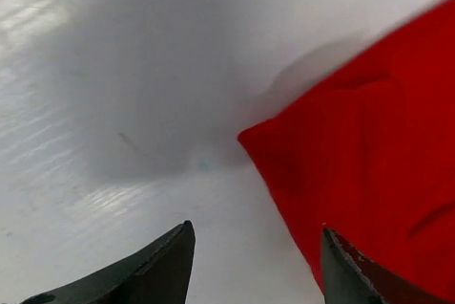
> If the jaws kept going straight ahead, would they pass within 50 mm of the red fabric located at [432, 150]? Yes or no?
No
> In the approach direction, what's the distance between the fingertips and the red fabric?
Roughly 72 mm
